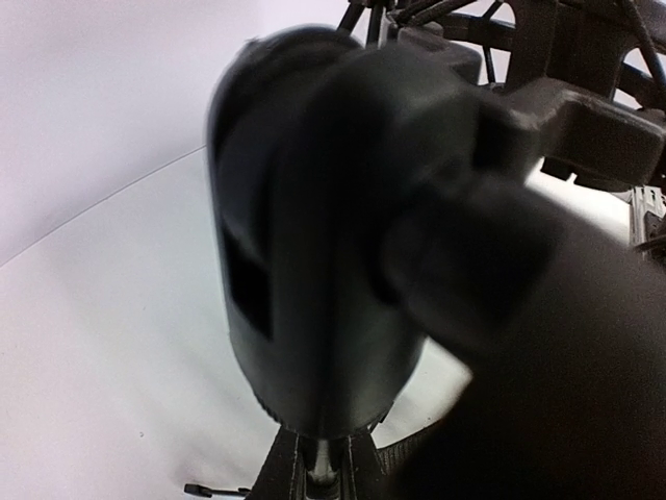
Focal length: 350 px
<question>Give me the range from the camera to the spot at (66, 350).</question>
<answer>11.8 in</answer>
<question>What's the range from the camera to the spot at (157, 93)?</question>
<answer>20.1 in</answer>
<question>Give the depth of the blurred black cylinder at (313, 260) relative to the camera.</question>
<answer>1.7 in</answer>
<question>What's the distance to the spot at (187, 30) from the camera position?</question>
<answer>19.3 in</answer>
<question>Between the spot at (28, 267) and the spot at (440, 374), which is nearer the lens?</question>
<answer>the spot at (440, 374)</answer>
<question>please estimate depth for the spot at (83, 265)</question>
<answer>15.3 in</answer>
